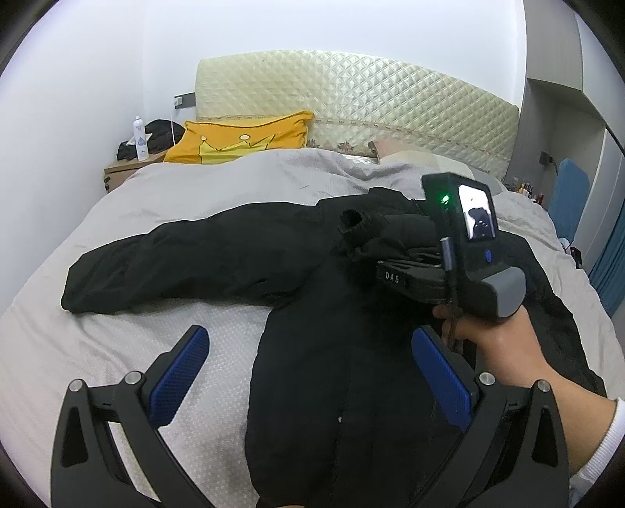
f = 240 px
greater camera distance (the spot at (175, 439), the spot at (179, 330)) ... The spot at (179, 330).
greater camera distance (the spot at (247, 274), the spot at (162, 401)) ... The spot at (247, 274).
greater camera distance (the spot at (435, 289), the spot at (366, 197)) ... The spot at (366, 197).
